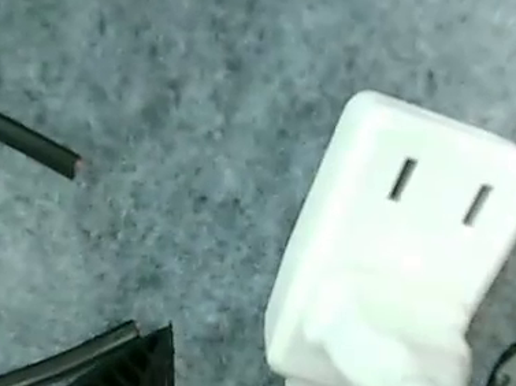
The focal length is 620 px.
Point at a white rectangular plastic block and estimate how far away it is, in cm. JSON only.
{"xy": [420, 201], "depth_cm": 9.4}
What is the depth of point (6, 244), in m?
0.122
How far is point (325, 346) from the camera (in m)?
0.101
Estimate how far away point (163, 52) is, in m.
0.107
